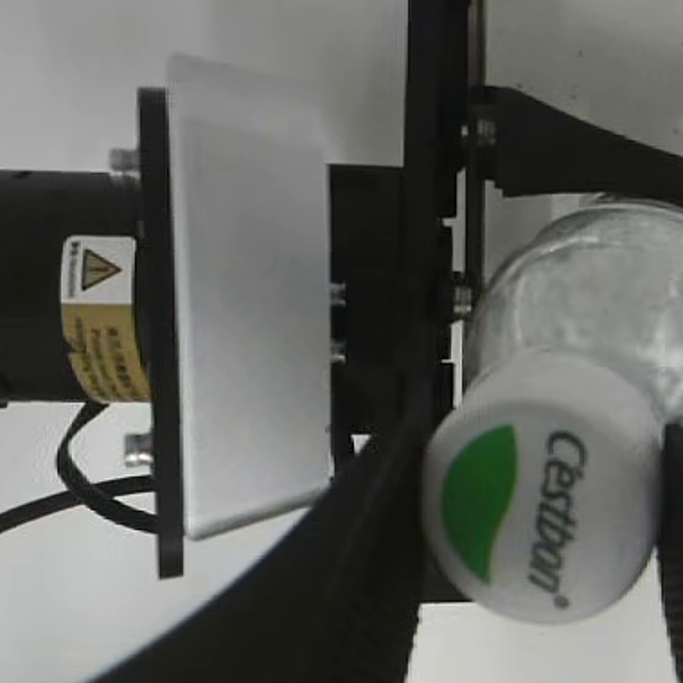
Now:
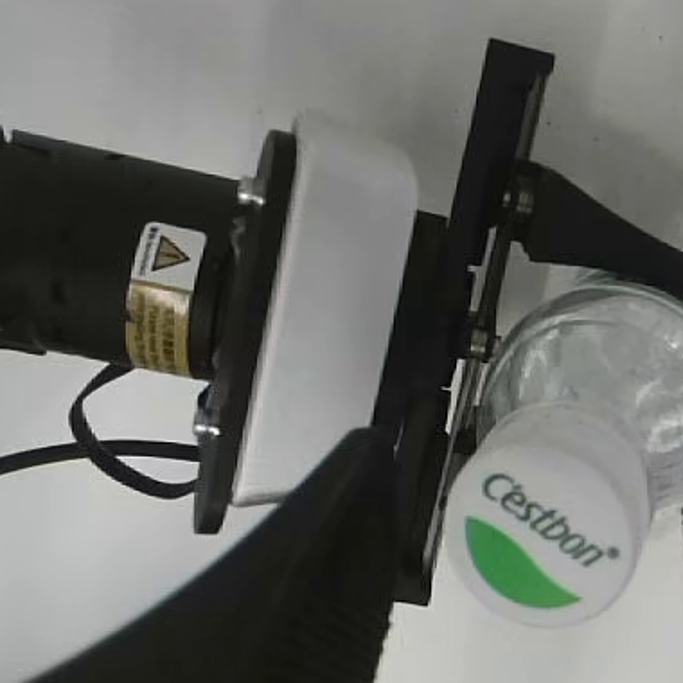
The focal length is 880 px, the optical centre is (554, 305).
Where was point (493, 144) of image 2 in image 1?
[437, 75]
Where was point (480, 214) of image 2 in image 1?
[440, 158]
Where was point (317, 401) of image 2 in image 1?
[259, 402]
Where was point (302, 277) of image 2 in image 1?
[205, 257]
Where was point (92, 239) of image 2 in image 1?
[10, 268]
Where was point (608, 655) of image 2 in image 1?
hidden
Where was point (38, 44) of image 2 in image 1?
out of view
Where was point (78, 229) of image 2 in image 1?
out of view
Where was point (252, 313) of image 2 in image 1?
[157, 312]
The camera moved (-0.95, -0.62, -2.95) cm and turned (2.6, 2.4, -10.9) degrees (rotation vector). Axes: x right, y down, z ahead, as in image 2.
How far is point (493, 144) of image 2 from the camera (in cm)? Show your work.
Same point in image 1: (437, 75)
Lens distortion: small
Corrected for the turn = (437, 75) rotated by (-2.6, -2.4, 10.9) degrees = (443, 95)
Parallax in x = 443 - 493 = -50 px
Pixels from centre = 443 - 554 = -111 px
Depth = (focal length * move right - pixels from centre * move ahead) / parallax = (880 * (-0.95) - (-111) * (-2.95)) / (-50) = (-836 - 327.45) / (-50) = -1163.45 / (-50) = 23.3 cm
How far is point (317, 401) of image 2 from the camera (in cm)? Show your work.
Same point in image 1: (259, 402)
Lens distortion: small
Corrected for the turn = (259, 402) rotated by (-2.6, -2.4, 10.9) degrees = (199, 382)
Parallax in x = 199 - 317 = -118 px
Pixels from centre = 199 - 554 = -355 px
Depth = (focal length * move right - pixels from centre * move ahead) / parallax = (880 * (-0.95) - (-355) * (-2.95)) / (-118) = (-836 - 1047.25) / (-118) = -1883.25 / (-118) = 16.0 cm
